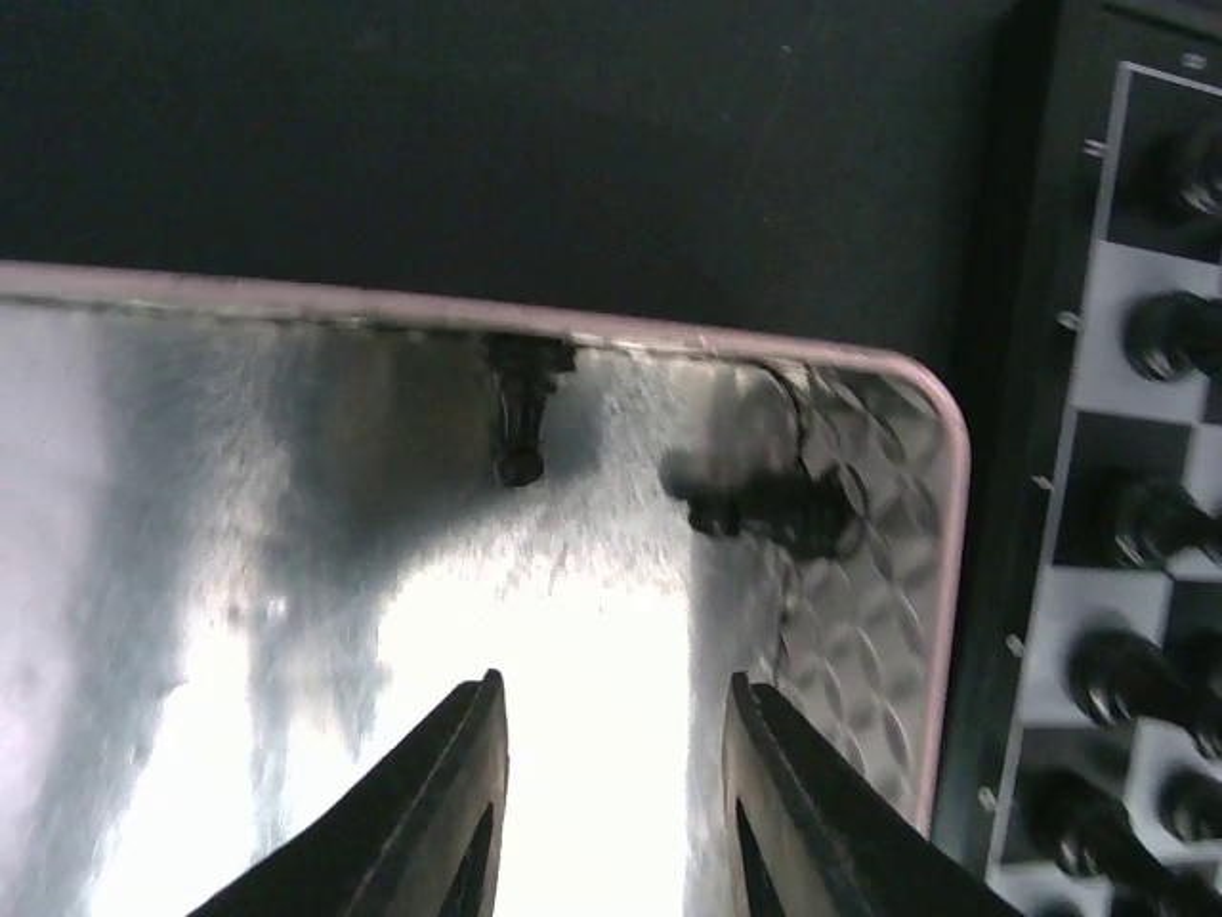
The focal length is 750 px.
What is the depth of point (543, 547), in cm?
13.7
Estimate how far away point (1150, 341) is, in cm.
14.1
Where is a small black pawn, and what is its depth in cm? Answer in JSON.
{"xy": [1173, 329], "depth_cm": 13.8}
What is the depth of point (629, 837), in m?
0.146
